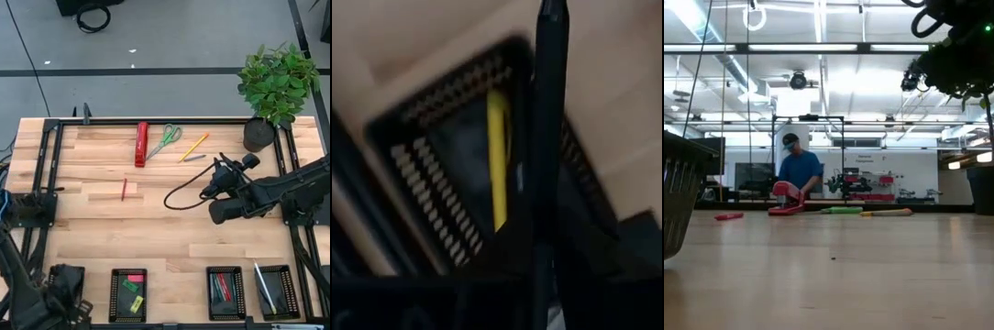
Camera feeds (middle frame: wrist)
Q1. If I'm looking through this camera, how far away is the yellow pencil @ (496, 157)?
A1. 22.3 cm.

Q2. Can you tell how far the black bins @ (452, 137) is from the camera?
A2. 23.6 cm.

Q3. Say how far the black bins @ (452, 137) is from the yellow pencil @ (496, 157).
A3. 4.0 cm.

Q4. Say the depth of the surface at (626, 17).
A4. 19.9 cm.

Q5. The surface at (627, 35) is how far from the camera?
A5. 20.1 cm.

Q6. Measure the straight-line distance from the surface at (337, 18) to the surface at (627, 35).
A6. 21.5 cm.

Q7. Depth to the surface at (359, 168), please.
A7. 24.5 cm.

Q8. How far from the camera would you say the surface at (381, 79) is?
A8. 23.7 cm.

